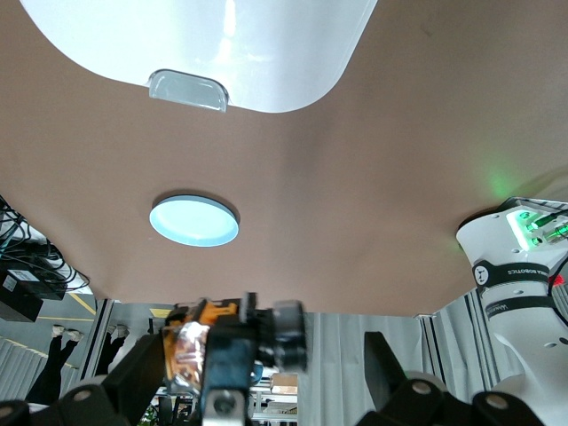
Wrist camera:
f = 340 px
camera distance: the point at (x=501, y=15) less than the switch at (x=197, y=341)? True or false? false
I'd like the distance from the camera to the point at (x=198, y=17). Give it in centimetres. 23.7 centimetres
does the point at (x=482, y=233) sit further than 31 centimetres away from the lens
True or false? true
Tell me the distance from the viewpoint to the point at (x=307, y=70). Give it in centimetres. 27.1 centimetres
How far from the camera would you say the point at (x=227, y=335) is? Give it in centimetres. 22.4 centimetres
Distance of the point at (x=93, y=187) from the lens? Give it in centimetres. 64.9 centimetres
